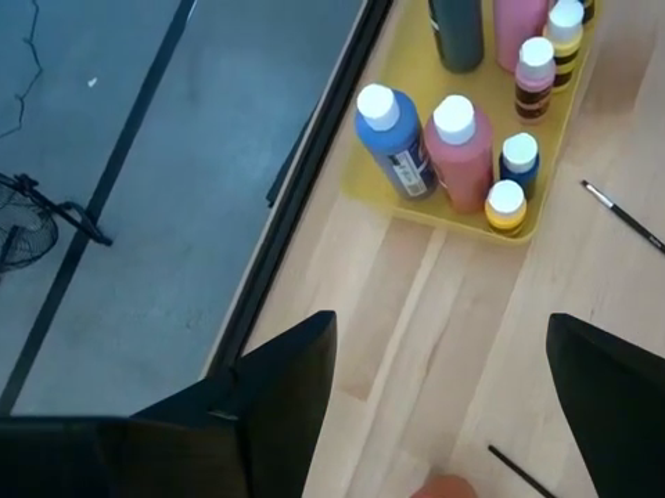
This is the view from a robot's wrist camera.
(1) Which way could the cap at (377, 104) slide in the image and risk hitting the yellow paint bottle at (507, 205), right or left? Format: JSON
Solution: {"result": "right"}
(2) To close the gap between the cap at (377, 104) and the yellow paint bottle at (507, 205) by moving only the cap at (377, 104), which way should the arm slide it in the image, left or right? Format: JSON
Solution: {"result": "right"}
(3) Would the pink bottle at (457, 133) appear on the left or right if this photo were shown unmirrored? Format: JSON
Solution: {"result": "right"}
(4) Where would you grab the pink bottle at (457, 133), its right or left side, to pull it in toward the middle of the image? Format: JSON
Solution: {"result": "left"}
